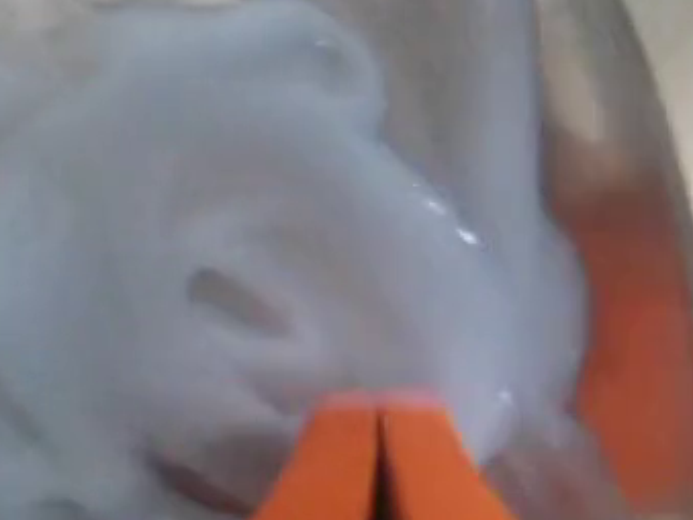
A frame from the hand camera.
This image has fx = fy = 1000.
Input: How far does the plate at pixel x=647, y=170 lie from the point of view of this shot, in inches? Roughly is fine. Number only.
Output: 5
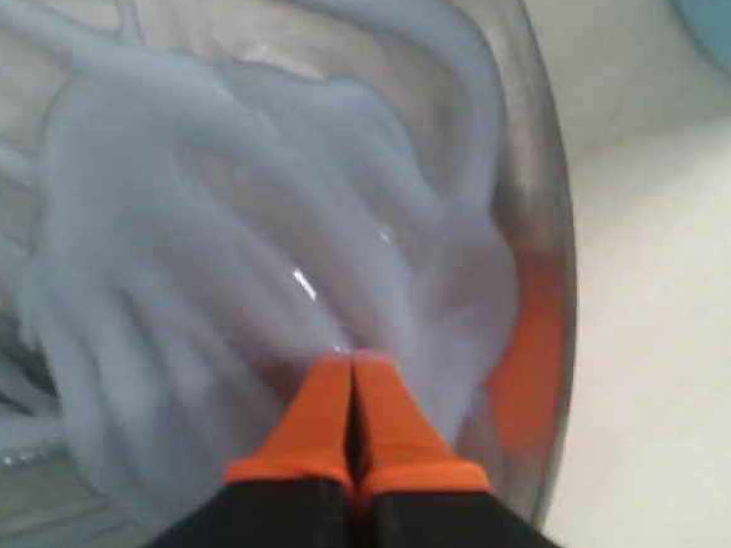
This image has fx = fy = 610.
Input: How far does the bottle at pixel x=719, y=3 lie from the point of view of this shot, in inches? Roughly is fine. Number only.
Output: 5
